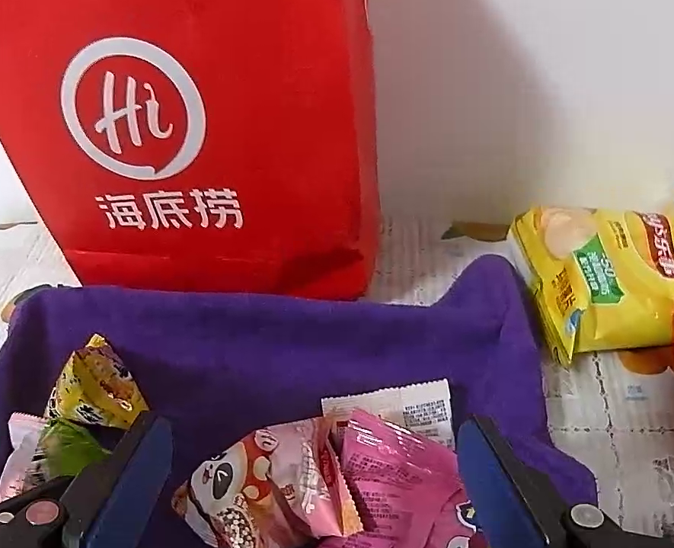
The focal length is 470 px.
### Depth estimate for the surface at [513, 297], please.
25.4cm

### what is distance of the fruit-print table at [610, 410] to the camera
24.2cm

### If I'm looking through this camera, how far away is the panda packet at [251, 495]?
17.1cm

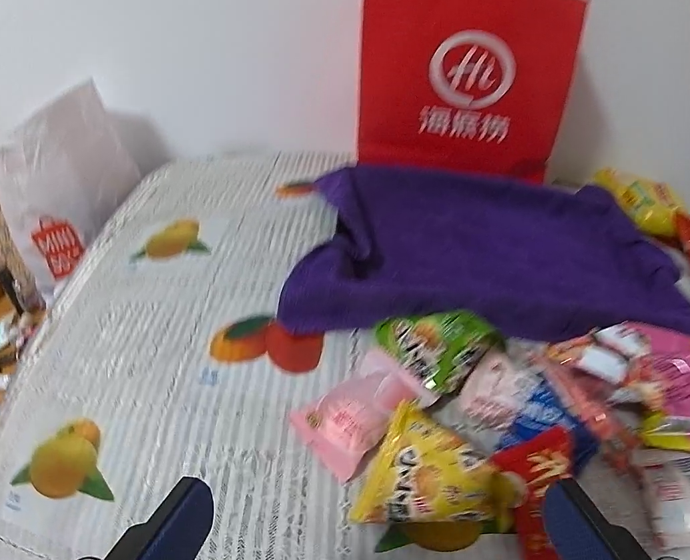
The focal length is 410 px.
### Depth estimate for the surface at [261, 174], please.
50.5cm

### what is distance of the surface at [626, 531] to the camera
6.3cm

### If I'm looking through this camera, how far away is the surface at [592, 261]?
37.3cm

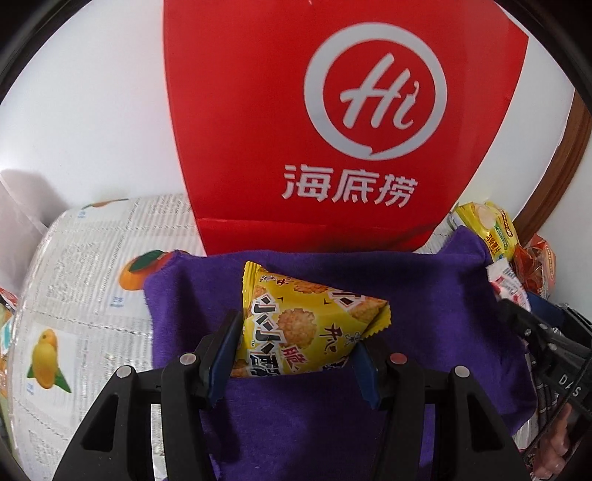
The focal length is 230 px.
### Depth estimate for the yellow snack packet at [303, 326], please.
8.5cm

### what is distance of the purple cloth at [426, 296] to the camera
19.3cm

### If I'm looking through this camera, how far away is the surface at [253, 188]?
13.9cm

